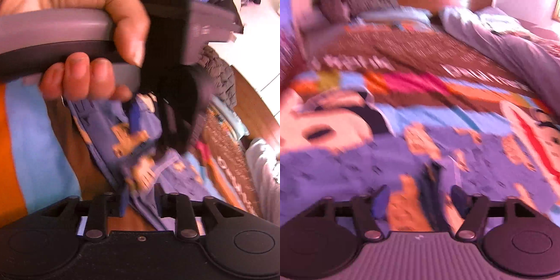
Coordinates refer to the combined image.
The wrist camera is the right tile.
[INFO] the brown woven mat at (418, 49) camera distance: 59.9 centimeters.
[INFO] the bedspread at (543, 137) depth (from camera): 34.0 centimeters.
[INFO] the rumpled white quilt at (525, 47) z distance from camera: 53.1 centimeters.
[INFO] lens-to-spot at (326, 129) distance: 21.8 centimeters.
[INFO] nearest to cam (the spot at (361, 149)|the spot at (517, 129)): The spot at (361, 149).
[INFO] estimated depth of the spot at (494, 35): 71.6 centimeters.
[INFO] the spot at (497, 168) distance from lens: 22.6 centimeters.
